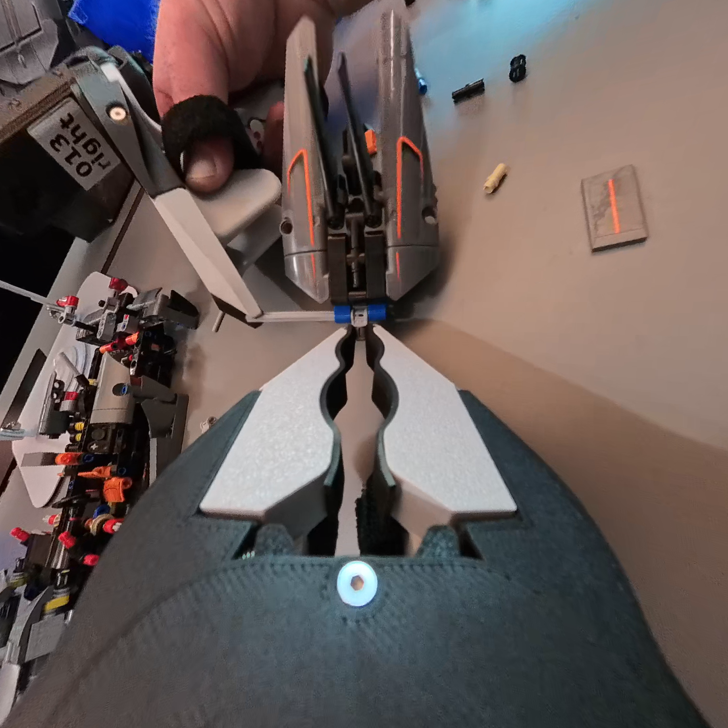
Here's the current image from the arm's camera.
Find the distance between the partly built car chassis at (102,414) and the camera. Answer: approximately 190mm
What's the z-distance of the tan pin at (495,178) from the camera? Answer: approximately 145mm
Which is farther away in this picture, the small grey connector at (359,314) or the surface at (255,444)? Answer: the small grey connector at (359,314)
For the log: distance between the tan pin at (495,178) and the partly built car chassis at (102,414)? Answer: approximately 249mm
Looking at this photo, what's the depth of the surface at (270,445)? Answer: approximately 77mm
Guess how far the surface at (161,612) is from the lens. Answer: approximately 46mm
